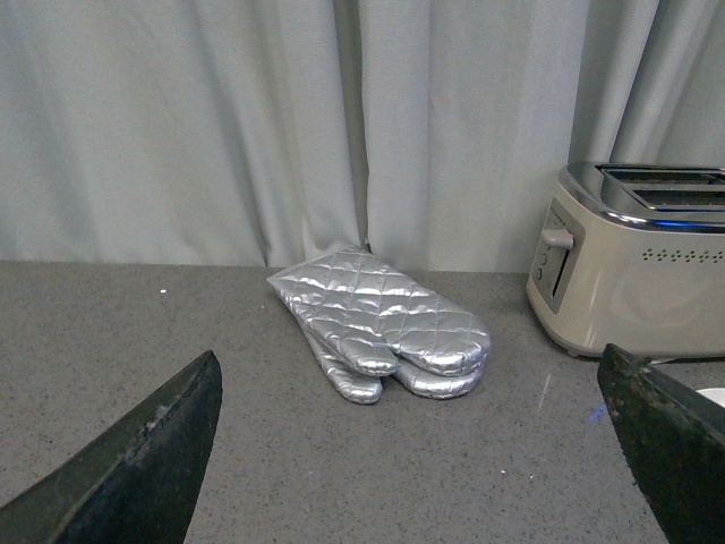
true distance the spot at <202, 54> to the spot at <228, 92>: 1.9 in
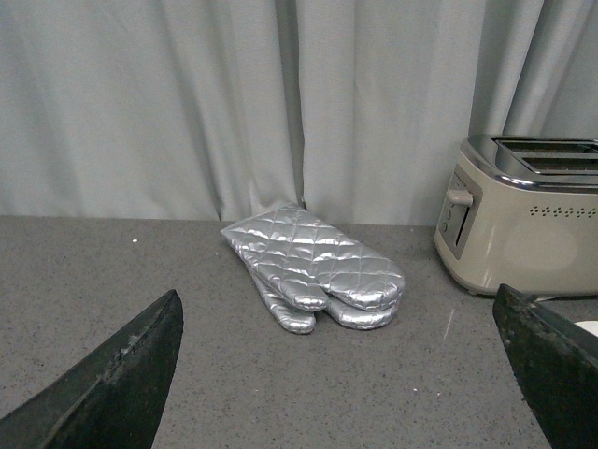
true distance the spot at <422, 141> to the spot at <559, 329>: 21.7 in
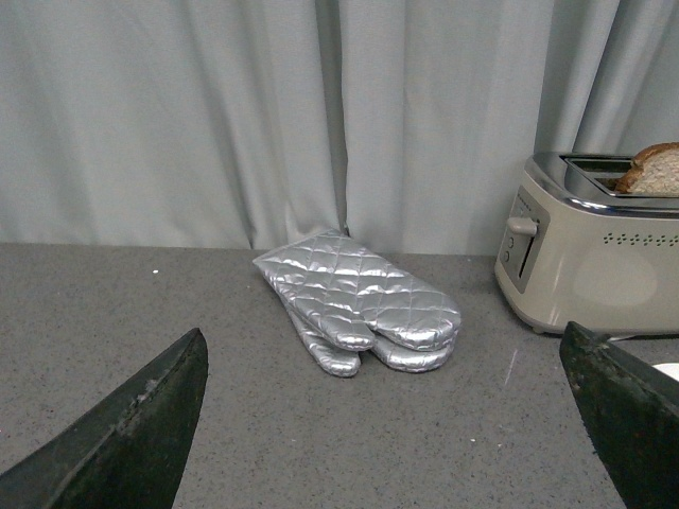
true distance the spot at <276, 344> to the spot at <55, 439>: 17.5 in
